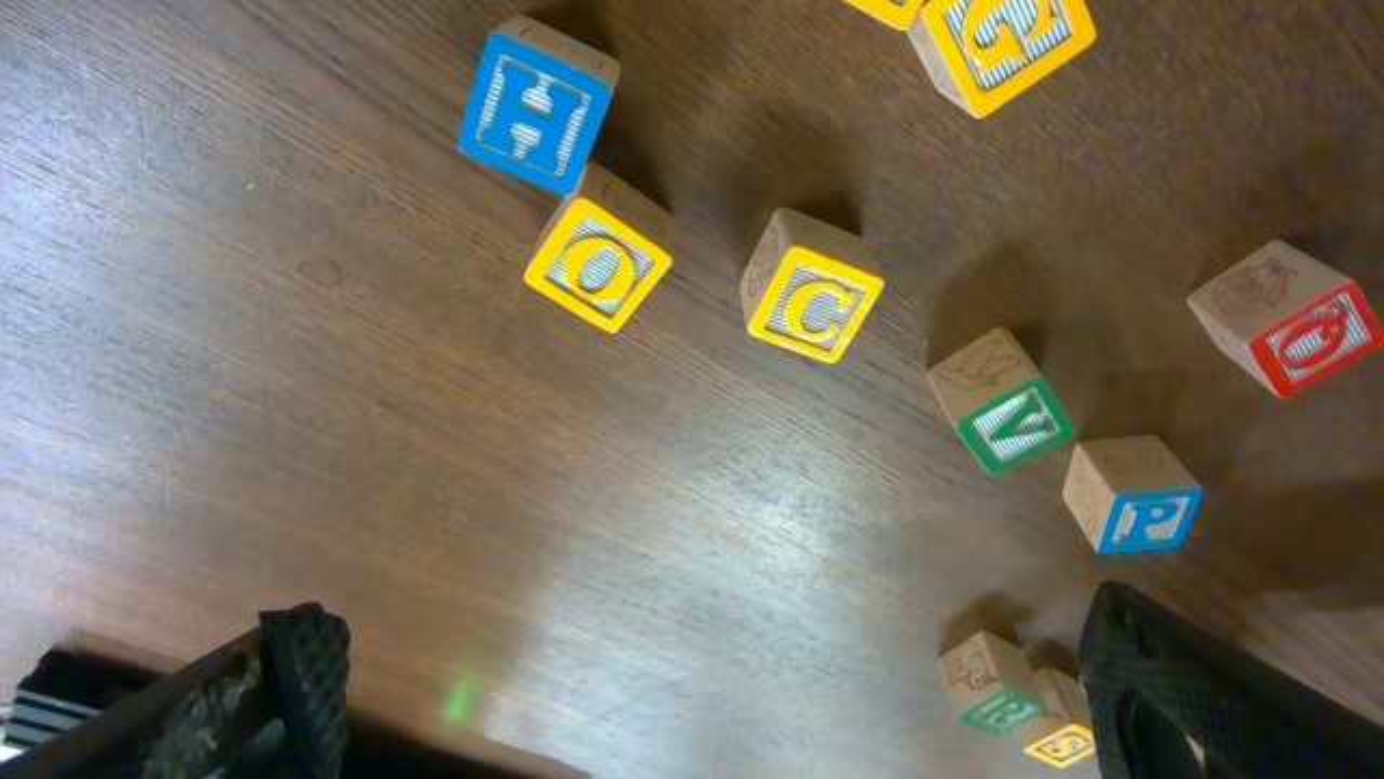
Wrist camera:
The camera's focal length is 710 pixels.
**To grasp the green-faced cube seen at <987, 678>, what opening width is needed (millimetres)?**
Around 40 mm

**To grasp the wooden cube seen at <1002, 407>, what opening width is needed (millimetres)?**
Around 30 mm

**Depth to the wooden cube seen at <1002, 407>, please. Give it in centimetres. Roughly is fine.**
Around 22 cm

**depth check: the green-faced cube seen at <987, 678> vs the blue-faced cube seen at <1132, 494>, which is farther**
The green-faced cube

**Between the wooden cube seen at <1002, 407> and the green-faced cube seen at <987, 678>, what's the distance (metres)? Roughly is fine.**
Around 0.17 m

